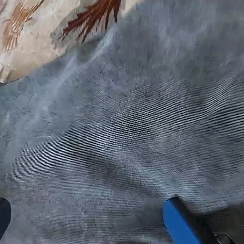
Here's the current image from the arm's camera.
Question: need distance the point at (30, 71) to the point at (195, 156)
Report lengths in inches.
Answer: 8.7 in

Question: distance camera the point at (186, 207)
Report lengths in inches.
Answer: 3.8 in

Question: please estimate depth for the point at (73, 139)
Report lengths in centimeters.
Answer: 13.2 cm

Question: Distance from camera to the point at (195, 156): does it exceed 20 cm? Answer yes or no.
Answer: No

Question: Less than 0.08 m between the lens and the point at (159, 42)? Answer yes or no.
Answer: No

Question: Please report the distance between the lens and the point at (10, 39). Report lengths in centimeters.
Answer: 29.8 cm

